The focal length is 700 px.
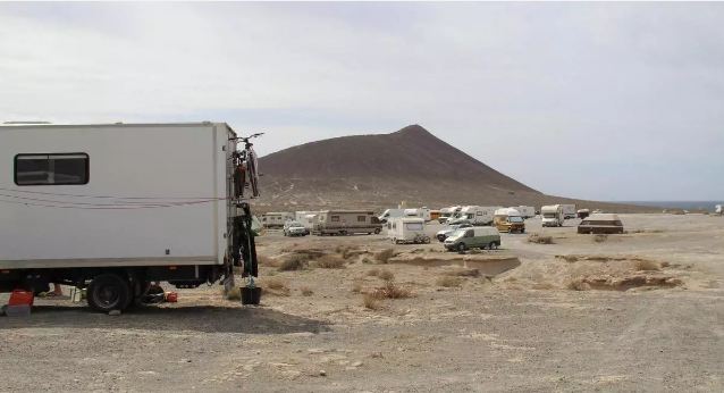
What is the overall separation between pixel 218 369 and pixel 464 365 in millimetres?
3392

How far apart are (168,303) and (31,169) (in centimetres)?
452

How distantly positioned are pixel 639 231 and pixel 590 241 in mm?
14033

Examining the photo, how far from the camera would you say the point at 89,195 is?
14.4m

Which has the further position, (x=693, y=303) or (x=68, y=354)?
(x=693, y=303)

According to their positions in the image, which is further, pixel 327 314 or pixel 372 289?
pixel 372 289

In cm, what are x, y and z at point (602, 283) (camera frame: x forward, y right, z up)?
(2459, 841, -304)

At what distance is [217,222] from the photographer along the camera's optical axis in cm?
1424

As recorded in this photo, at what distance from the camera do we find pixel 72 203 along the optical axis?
47.1 feet

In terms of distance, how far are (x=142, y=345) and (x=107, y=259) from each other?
393cm

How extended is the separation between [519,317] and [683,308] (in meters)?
4.02

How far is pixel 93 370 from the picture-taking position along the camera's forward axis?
919cm

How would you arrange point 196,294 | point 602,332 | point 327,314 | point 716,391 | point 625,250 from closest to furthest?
point 716,391 → point 602,332 → point 327,314 → point 196,294 → point 625,250

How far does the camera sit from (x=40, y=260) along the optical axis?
1431 centimetres

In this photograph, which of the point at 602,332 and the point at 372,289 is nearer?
the point at 602,332

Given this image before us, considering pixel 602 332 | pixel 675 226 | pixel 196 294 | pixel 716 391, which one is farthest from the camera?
pixel 675 226

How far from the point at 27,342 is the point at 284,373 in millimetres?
4638

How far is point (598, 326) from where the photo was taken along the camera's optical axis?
43.5ft

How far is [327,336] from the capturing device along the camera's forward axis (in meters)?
12.3

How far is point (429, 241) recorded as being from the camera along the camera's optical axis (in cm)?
5281

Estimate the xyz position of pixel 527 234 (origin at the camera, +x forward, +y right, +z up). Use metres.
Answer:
(62.53, 14.72, -3.39)

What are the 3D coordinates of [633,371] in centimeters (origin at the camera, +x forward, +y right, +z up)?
(928, 360, -232)

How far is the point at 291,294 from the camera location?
20031 millimetres
